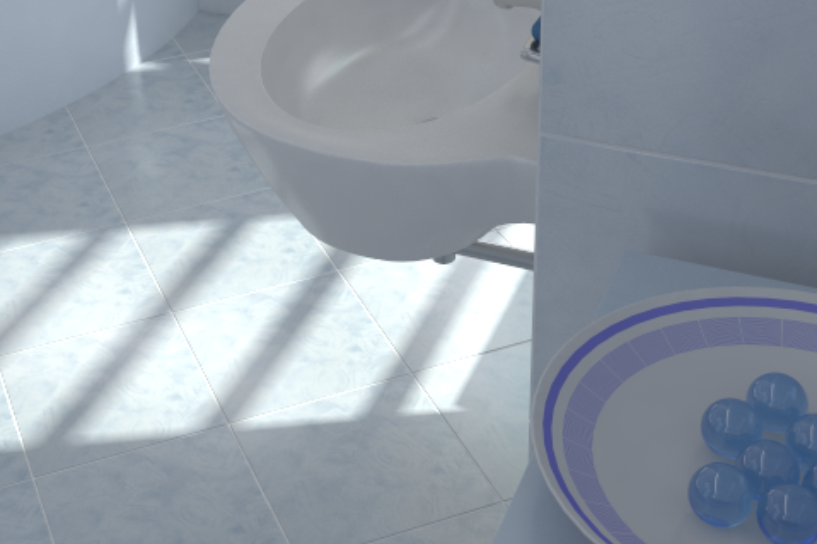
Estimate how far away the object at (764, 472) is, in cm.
102.3
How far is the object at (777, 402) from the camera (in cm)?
107.8
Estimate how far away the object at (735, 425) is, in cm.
106.0
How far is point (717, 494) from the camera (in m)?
0.984
